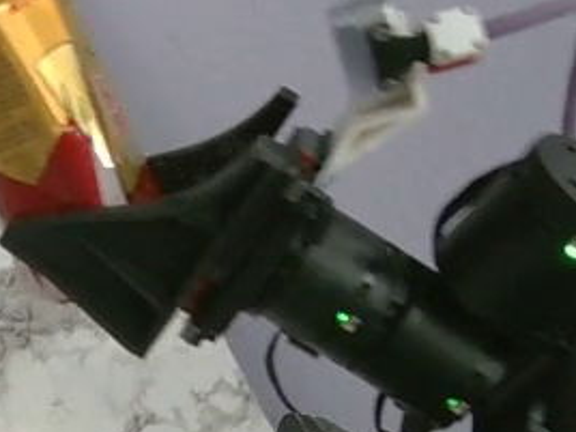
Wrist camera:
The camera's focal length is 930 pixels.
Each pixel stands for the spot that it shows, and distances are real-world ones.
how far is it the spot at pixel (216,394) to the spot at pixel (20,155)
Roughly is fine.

497 millimetres

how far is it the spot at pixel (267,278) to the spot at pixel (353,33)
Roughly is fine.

97 millimetres

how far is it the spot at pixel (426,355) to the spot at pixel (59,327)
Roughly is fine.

376 millimetres

